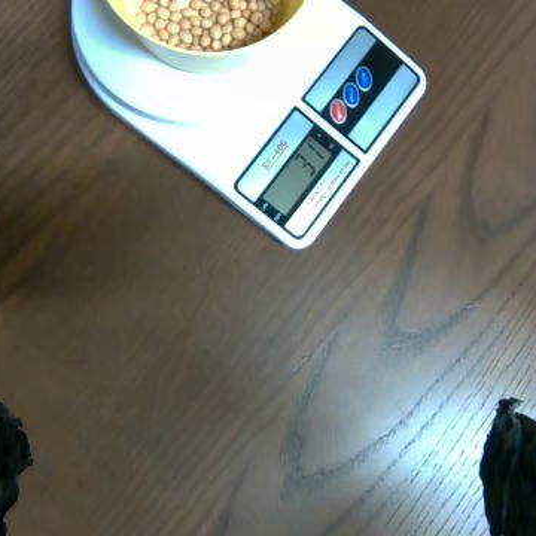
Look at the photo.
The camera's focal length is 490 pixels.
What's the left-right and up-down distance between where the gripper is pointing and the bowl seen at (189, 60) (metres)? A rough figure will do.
left by 0.04 meters, up by 0.06 meters
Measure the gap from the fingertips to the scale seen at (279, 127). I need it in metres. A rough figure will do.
approx. 0.25 meters
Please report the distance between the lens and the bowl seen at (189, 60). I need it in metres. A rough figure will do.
approx. 0.26 meters
